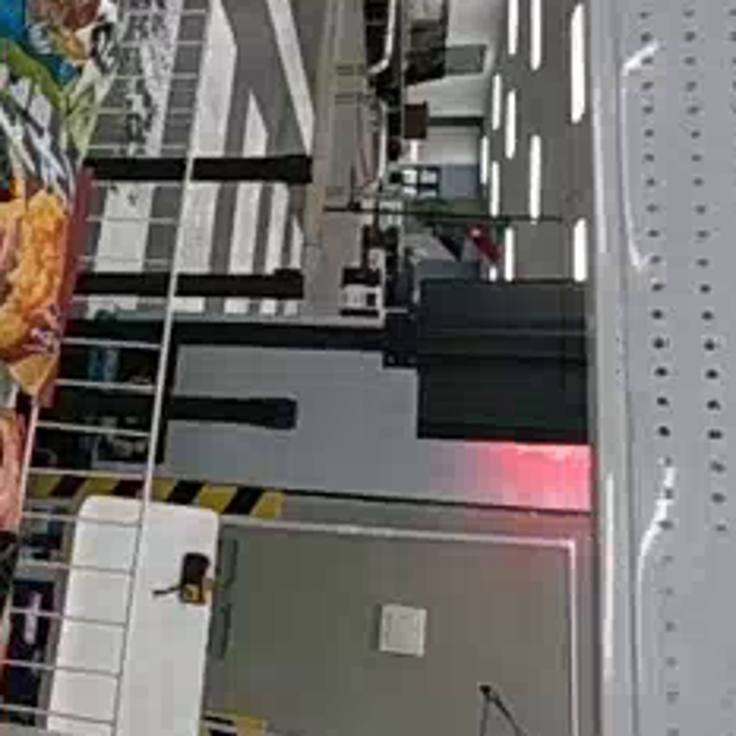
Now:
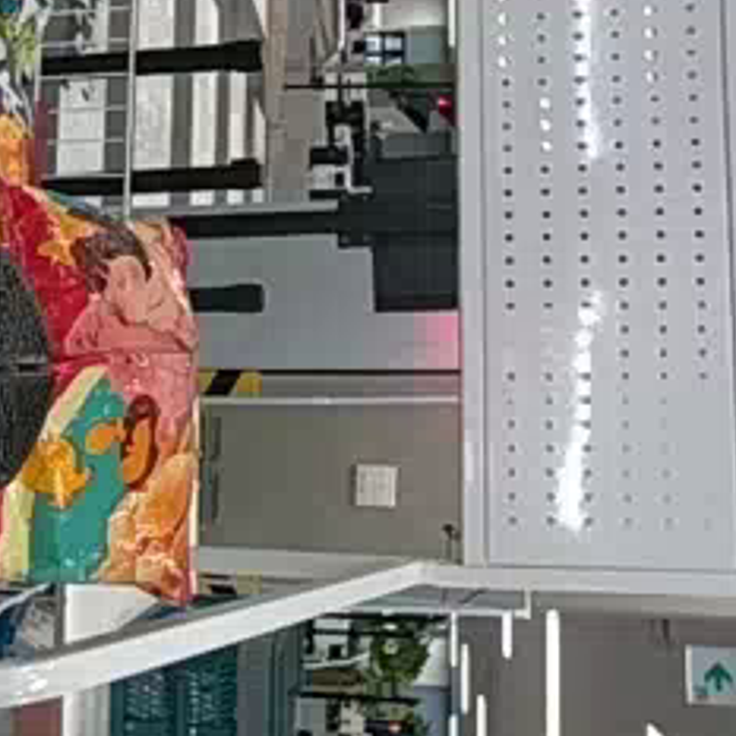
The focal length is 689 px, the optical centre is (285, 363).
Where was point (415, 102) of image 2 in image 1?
[450, 231]
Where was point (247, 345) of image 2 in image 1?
[274, 463]
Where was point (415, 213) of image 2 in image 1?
[471, 338]
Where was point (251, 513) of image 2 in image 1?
[263, 650]
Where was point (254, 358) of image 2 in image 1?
[280, 477]
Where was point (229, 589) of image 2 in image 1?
[231, 735]
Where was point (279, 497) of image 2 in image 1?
[296, 634]
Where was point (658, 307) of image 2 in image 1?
out of view
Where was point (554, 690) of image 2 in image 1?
out of view
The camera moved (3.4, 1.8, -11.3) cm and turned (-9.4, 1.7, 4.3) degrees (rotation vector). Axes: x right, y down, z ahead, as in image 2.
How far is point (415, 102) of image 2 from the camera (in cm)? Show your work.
Match in image 1: (450, 231)
Lens distortion: small
Without the rotation = (450, 231) rotated by (9.4, -1.7, -4.3) degrees = (421, 98)
Shift in x = 421 − 415 = 6 px, too small to triangulate
Estimated depth ≈ 648.1 cm
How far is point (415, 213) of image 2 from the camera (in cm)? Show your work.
Match in image 1: (471, 338)
Lens distortion: small
Without the rotation = (471, 338) rotated by (9.4, -1.7, -4.3) degrees = (446, 210)
Shift in x = 446 − 415 = 31 px
Pixels from centre = 446 − 285 = 161 px
Depth = (focal length × move right − pixels from centre × move ahead) / shift = (689 × 3.4 − 161 × (-11.3)) / 31 = (2342.6 − (-1819.3)) / 31 = 4161.9 / 31 = 134.3 cm
